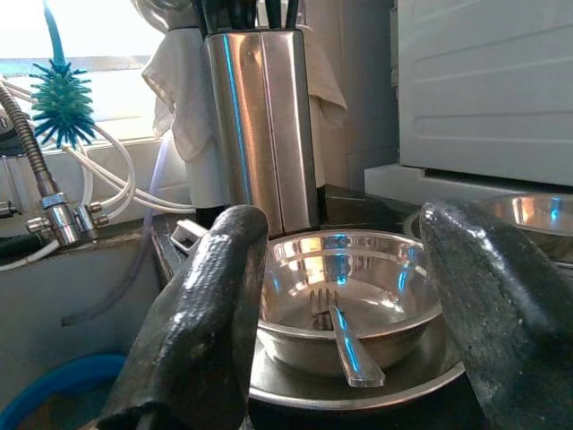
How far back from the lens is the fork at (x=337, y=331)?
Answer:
0.181m
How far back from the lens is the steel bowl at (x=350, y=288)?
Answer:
0.253m
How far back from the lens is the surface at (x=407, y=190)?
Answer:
0.570m
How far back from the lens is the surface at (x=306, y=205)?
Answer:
0.425m
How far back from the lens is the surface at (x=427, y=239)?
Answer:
0.092m
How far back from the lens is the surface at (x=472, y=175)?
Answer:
0.494m
